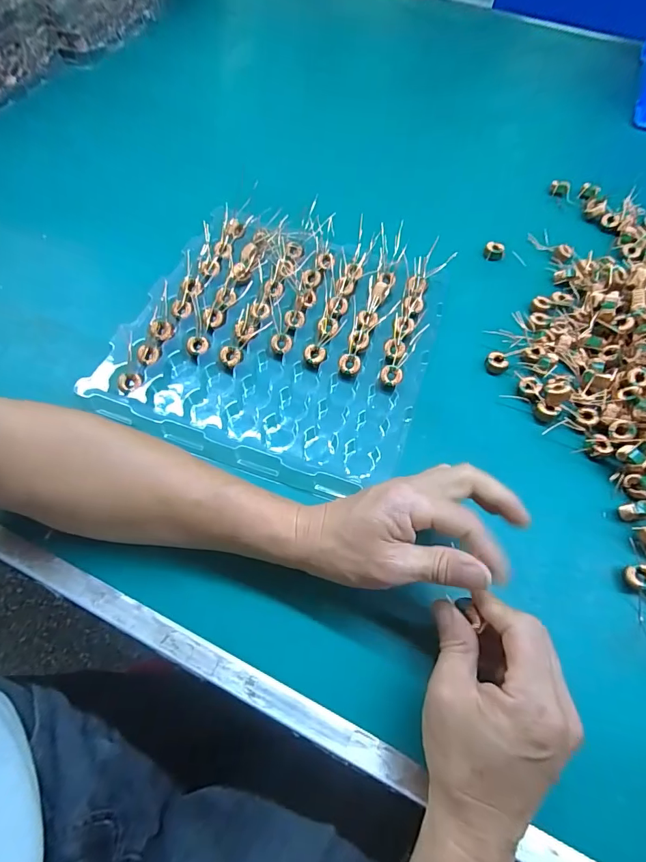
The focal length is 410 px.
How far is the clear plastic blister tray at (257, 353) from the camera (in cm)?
41.4
